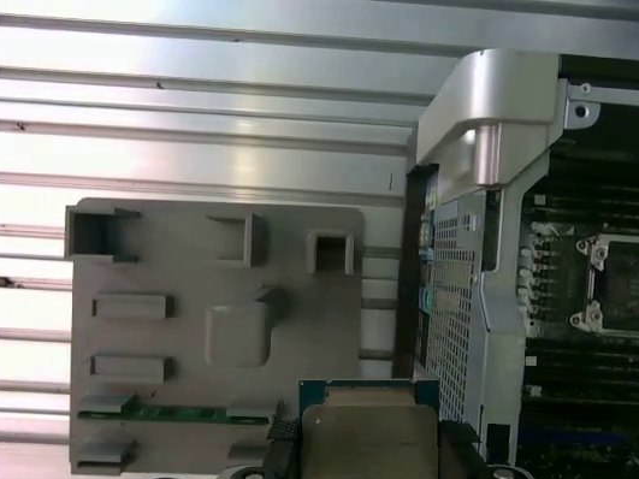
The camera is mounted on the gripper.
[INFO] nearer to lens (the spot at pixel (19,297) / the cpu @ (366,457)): The cpu @ (366,457).
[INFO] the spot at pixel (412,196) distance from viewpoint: 35.0cm.
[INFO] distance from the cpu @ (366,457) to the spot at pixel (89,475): 31.7cm.
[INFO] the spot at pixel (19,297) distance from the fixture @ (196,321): 13.9cm.
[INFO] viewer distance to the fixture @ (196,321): 36.2cm.
